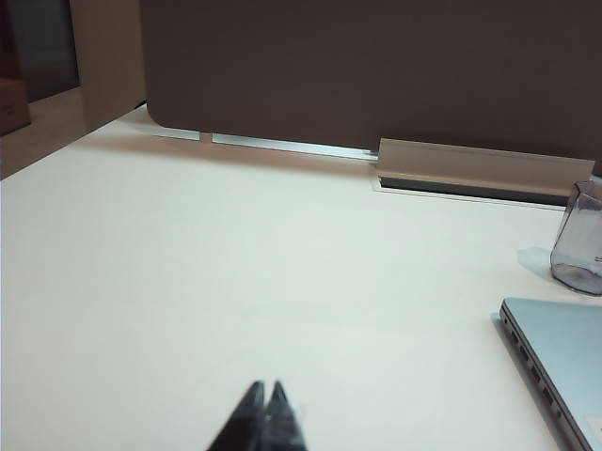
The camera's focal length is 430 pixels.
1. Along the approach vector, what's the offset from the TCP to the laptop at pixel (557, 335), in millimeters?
200 millimeters
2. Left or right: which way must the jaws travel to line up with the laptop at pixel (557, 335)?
Right
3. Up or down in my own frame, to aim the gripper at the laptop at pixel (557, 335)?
Down
